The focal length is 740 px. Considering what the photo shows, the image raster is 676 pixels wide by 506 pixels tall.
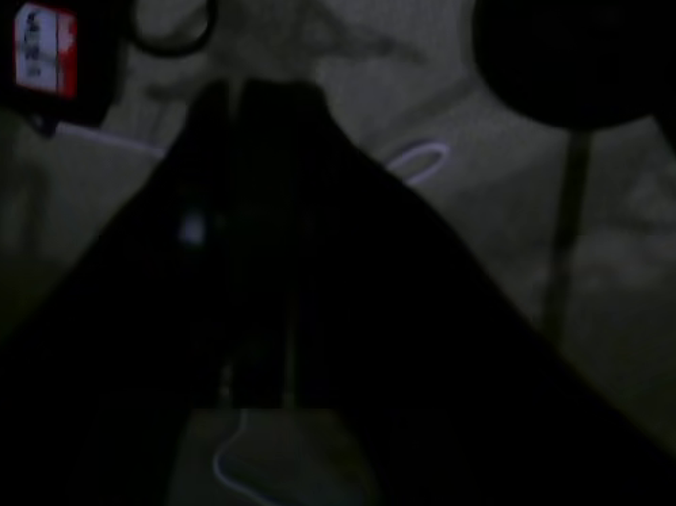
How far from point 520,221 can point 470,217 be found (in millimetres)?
51

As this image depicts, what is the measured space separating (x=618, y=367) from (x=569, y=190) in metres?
0.290

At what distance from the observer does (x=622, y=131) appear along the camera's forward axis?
0.707 m

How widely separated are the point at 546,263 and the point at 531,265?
15mm

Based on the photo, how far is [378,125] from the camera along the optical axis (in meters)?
0.694

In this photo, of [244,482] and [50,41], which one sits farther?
[244,482]

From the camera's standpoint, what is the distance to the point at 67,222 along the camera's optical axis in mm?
760

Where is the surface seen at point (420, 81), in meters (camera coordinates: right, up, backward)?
(0.072, 0.154, -0.665)

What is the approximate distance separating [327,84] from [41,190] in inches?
12.32

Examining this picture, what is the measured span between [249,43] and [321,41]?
6.3cm

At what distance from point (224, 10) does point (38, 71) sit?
16.2cm

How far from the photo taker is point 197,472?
104.4 cm

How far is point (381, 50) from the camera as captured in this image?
64.3 centimetres

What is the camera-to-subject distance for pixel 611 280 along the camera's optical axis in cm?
83.6

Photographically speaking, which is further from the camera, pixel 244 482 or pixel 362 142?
pixel 244 482

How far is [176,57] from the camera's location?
63.9 centimetres

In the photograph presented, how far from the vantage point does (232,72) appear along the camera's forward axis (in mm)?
652

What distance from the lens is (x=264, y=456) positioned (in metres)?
1.018

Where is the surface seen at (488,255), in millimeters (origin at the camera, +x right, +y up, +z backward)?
(156, -1, -808)

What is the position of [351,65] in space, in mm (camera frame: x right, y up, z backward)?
(10, 167, -652)
